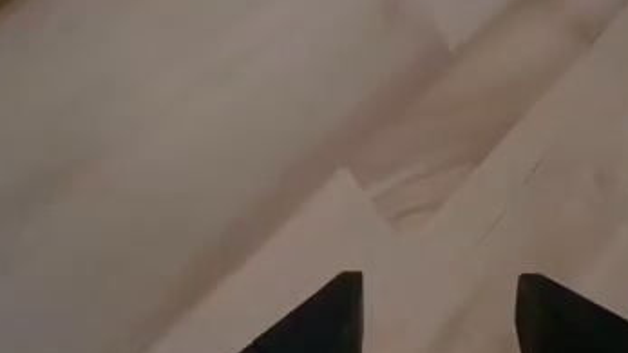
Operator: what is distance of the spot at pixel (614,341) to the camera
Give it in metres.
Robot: About 0.070 meters
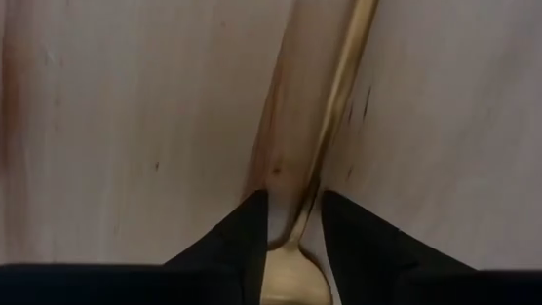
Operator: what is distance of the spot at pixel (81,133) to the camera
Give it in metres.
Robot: About 0.088 meters
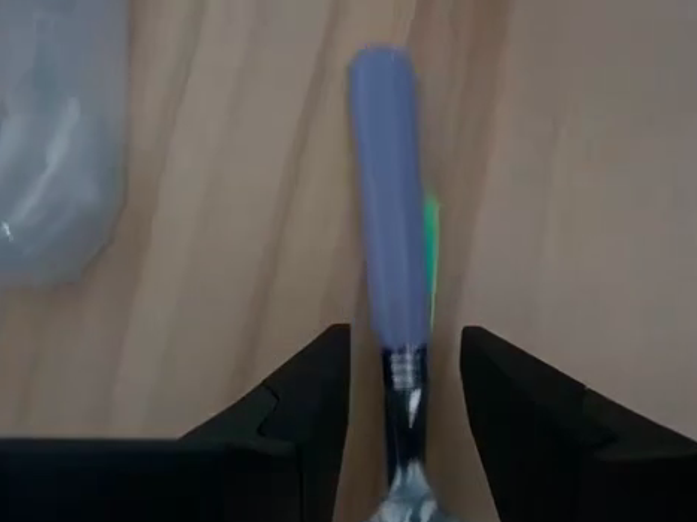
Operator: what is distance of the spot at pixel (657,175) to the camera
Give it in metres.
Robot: About 0.130 meters
